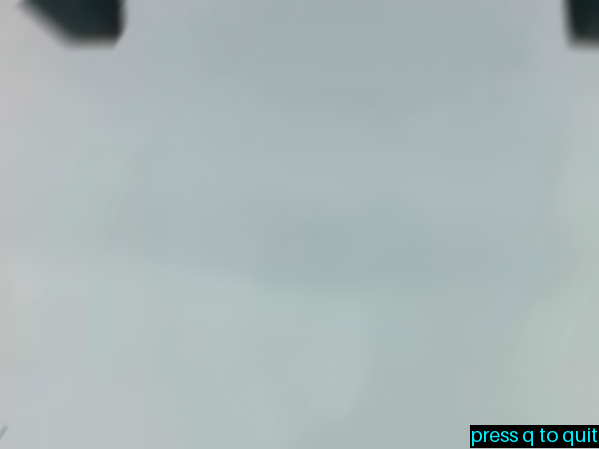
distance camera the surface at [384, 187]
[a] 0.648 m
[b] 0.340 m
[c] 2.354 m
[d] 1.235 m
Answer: b
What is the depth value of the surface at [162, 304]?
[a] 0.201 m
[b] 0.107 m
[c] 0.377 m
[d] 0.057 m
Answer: c
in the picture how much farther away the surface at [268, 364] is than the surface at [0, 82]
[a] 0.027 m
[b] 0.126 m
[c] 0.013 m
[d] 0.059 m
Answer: d
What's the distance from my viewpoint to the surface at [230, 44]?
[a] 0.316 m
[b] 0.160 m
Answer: a
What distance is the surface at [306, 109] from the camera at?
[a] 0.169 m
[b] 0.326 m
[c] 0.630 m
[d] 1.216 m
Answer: b
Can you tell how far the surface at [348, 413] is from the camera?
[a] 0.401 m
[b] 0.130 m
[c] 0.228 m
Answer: a
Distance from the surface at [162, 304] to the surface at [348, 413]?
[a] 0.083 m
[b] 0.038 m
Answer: a
